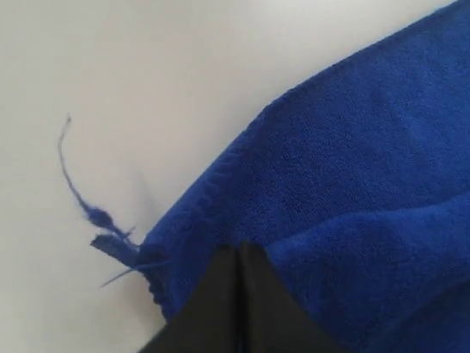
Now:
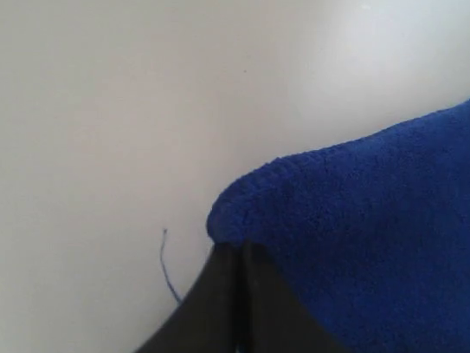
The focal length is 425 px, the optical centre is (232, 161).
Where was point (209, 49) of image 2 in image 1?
out of view
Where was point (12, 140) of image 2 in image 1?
out of view
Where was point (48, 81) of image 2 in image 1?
out of view
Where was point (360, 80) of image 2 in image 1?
out of view
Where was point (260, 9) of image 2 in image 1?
out of view
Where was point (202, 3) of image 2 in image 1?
out of view
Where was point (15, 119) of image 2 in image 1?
out of view
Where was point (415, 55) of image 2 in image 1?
out of view
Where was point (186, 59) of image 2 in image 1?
out of view
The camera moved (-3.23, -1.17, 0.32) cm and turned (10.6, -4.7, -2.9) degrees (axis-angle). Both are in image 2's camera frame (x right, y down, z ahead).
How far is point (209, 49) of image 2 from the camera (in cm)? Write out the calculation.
In image 1: out of view, so can't triangulate
Depth ≈ 20.2 cm
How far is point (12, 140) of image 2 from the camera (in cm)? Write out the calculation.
In image 1: out of view, so can't triangulate
Depth ≈ 17.2 cm
